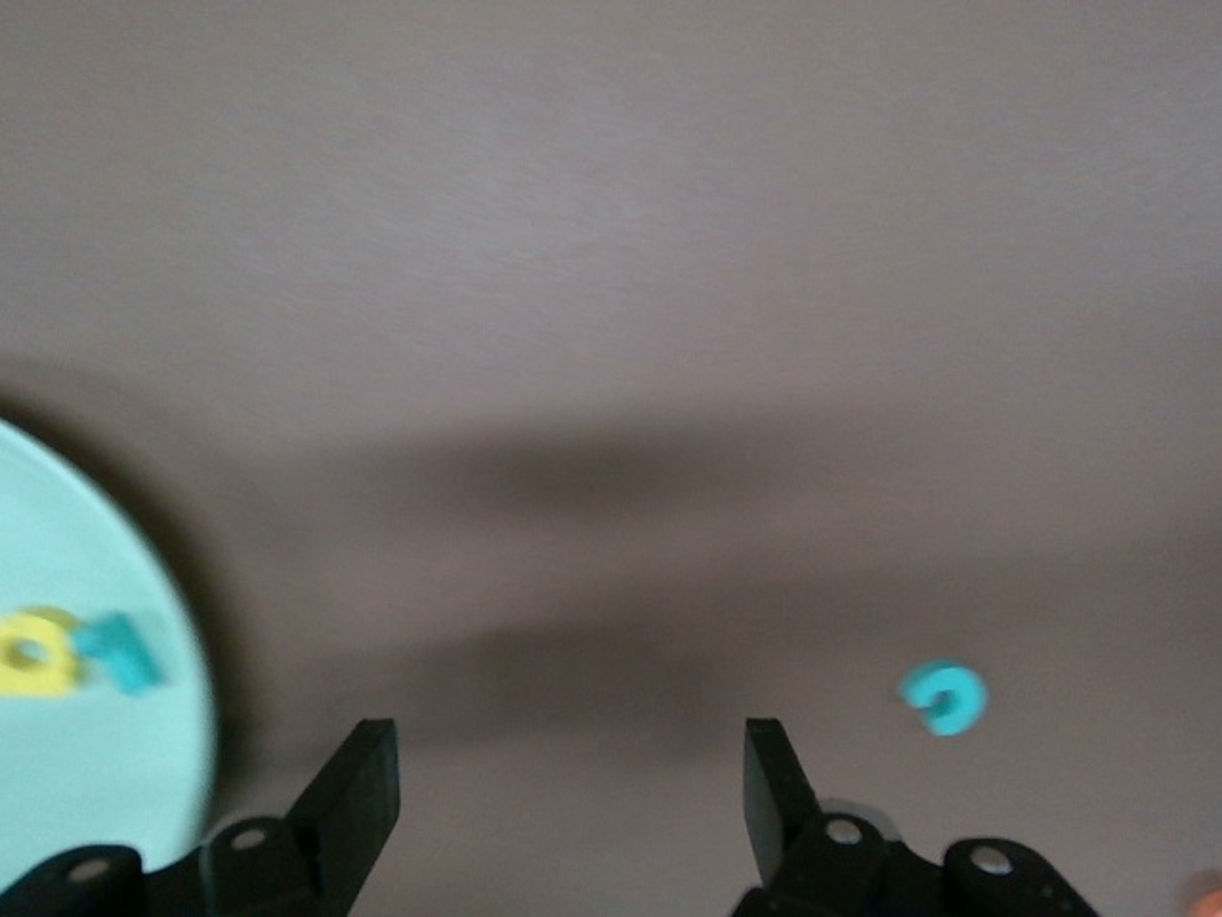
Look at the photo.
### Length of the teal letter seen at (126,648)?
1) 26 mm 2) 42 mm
1

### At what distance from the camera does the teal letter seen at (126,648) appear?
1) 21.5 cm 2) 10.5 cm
1

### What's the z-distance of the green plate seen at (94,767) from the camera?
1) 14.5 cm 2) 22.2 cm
2

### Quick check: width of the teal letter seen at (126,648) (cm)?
1.4 cm.

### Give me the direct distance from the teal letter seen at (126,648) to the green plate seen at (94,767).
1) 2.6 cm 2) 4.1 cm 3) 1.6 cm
2

